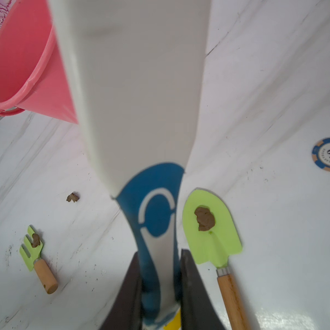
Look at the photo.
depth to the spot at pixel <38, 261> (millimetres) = 426
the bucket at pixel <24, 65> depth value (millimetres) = 374
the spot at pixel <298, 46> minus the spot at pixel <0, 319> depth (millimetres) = -215
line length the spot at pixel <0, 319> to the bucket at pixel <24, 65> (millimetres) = 600
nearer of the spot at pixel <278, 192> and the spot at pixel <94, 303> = spot at pixel <278, 192>
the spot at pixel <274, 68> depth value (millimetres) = 280
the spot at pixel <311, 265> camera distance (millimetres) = 231
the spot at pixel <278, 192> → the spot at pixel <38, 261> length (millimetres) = 508
